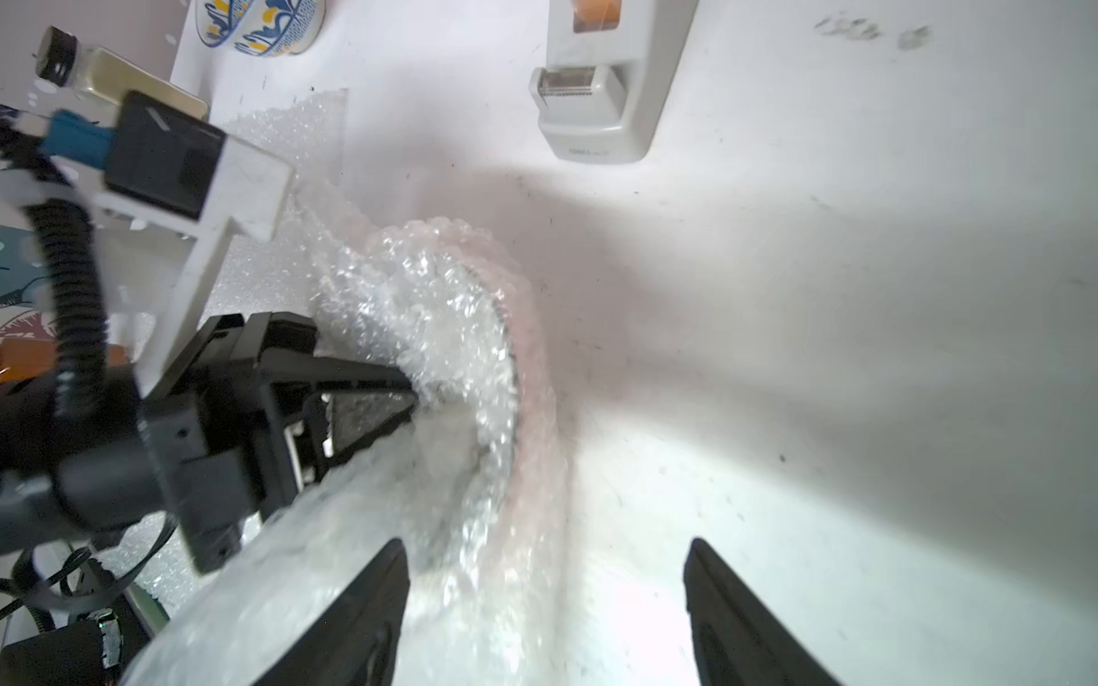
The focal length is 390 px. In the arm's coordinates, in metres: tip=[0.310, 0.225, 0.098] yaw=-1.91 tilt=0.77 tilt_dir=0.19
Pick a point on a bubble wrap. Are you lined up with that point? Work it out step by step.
Bubble wrap: at (421, 301)
Going straight down, the gripper lands at: (631, 498)
Offset right in the image ≈ -0.058 m
Offset up in the image ≈ 0.072 m
Image right, in the arm's axes = (cos(yaw), sin(yaw)) = (cos(-1.91), sin(-1.91)) = (-0.333, -0.943)
Image up, in the arm's axes = (-sin(yaw), cos(yaw)) = (0.943, -0.333)
Move = offset right * image right + offset up * image up = -0.058 * (-0.333, -0.943) + 0.072 * (0.943, -0.333) = (0.087, 0.031) m
Target = tip + move = (0.310, 0.225) + (0.087, 0.031) = (0.397, 0.256) m
Distance to move = sqrt(0.087^2 + 0.031^2) = 0.092 m
Lined up (within 0.02 m)? 0.092 >= 0.02, so no
